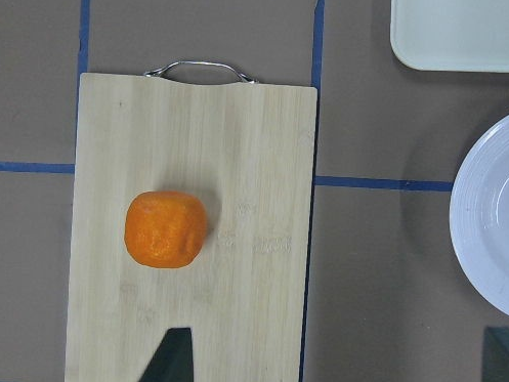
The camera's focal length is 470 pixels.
If the fingers spread to 5 centimetres, is the orange at (x=165, y=231) narrow enough for them?
no

The orange at (x=165, y=231) won't move. To reach it, does the bamboo cutting board at (x=231, y=144) go up or down in the image?
down

what sideways direction should the orange at (x=165, y=231) move in to be centred in the image horizontally?
right

